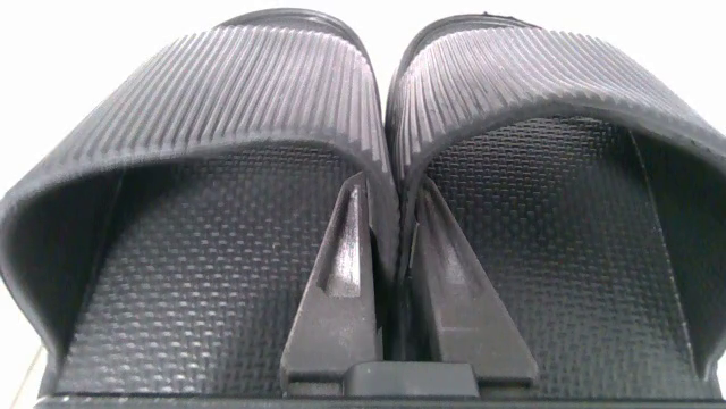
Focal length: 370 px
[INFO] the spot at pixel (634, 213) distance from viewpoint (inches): 6
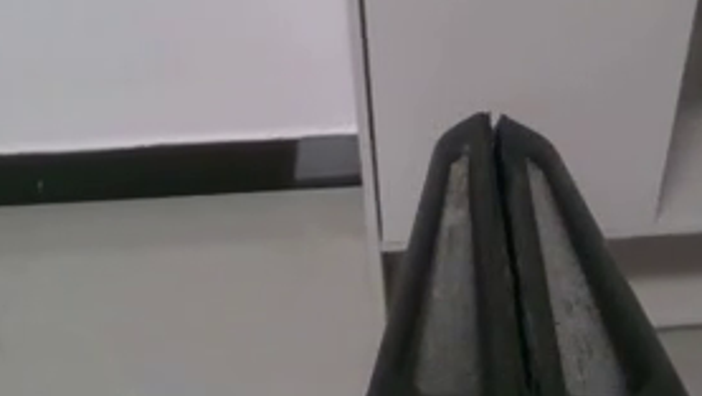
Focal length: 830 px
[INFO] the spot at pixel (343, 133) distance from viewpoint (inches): 32
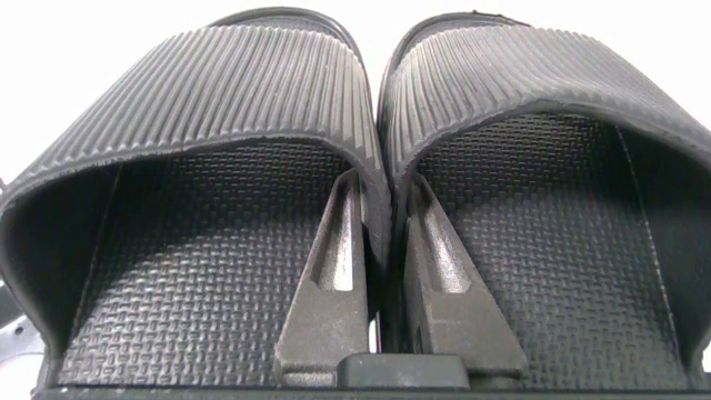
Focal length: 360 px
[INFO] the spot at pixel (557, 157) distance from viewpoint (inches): 5
